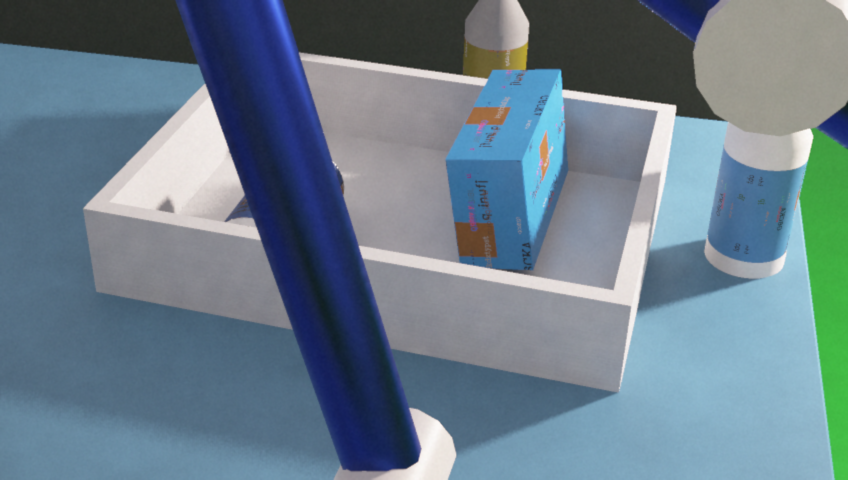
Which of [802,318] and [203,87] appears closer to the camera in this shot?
[802,318]

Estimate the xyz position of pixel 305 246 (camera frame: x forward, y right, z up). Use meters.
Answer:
(0.506, -0.050, -0.003)

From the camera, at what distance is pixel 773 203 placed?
91.2 cm

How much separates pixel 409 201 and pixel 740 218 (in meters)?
0.277

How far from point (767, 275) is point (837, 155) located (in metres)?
1.742

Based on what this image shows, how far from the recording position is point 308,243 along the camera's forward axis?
506mm

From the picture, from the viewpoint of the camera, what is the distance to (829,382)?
76.47 inches

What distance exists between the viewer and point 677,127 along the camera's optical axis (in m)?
1.159

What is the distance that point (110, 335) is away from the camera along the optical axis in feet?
2.863

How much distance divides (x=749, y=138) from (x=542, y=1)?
0.584 m

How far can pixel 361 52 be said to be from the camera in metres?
1.513

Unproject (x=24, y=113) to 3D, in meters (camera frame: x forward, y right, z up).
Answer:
(1.153, -0.384, 0.121)

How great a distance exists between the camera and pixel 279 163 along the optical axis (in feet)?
1.599

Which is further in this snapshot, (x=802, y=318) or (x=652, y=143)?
(x=652, y=143)

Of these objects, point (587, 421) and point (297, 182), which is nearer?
point (297, 182)

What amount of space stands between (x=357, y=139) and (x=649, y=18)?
0.473 meters

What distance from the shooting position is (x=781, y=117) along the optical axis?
15.65 inches
